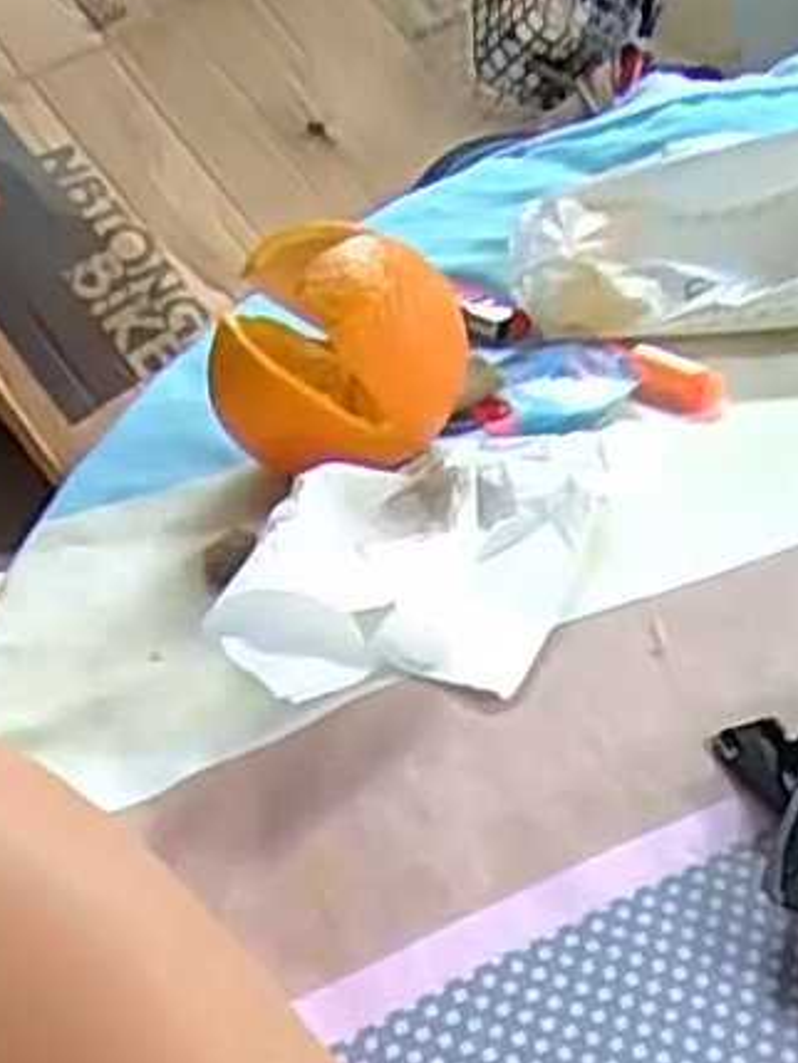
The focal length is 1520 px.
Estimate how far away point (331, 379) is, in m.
0.428
